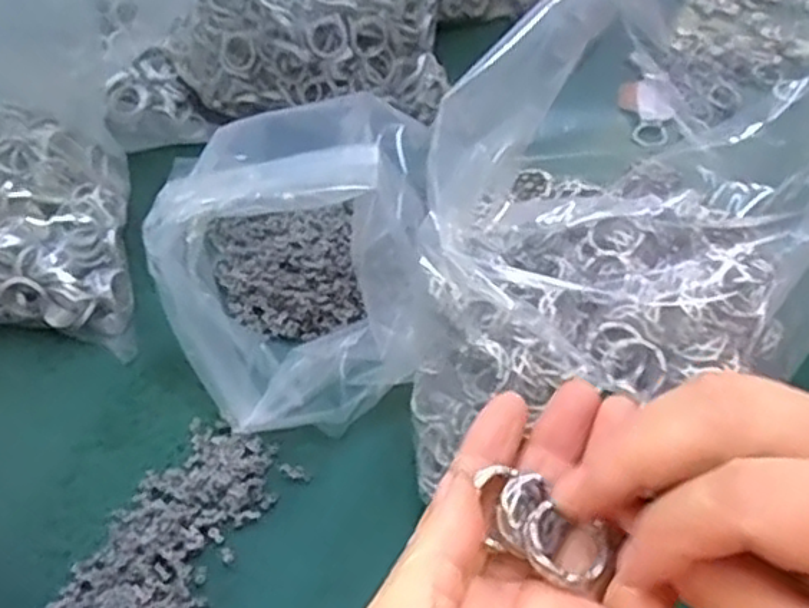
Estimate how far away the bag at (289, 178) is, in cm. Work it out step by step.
Edge pixels: (328, 99), (328, 435)
Actual size ~ 15.5 cm
Size in the image = 435 - 99 = 336 px
Focal length ~ 860 px
Distance from the camera = focal length * actual size / size in the image = 860 * 15.5 / 336 = 39.7 cm
